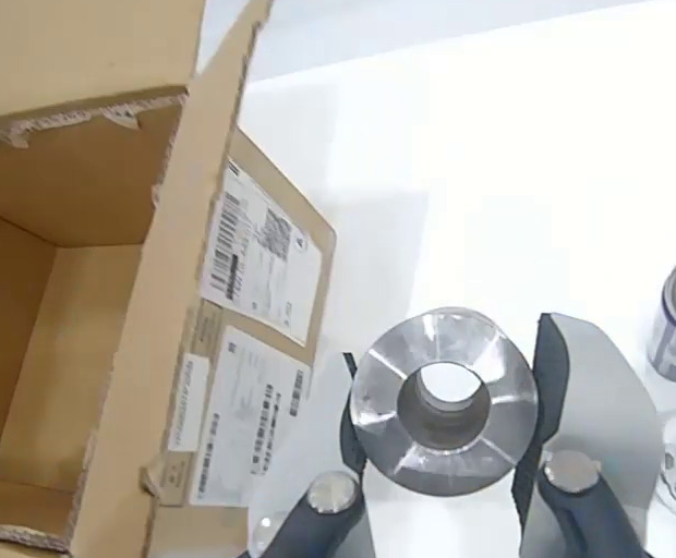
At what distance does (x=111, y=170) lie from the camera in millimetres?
405

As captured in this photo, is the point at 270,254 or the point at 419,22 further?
the point at 419,22

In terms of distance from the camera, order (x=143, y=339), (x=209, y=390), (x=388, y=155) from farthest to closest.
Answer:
(x=388, y=155) > (x=209, y=390) > (x=143, y=339)

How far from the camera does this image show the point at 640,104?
350 millimetres

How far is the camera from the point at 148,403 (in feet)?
0.704

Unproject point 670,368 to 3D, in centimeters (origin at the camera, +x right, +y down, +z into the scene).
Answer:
(18.3, 5.3, 26.3)

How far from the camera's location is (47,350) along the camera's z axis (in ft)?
1.726

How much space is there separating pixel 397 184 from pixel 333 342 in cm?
13.2

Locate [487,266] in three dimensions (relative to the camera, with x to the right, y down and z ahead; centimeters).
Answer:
(10.1, -0.4, 36.2)

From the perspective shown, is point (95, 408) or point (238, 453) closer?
point (238, 453)

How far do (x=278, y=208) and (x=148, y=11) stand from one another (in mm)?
126

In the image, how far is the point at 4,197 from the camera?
0.479 metres

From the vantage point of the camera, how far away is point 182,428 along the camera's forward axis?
0.954 feet

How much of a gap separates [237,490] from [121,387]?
131 millimetres

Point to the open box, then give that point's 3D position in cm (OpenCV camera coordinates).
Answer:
(57, 87), at (-16.0, -10.7, 35.3)

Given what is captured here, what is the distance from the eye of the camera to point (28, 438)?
19.54 inches

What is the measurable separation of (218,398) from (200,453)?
3.1cm

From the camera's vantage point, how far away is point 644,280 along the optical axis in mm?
306
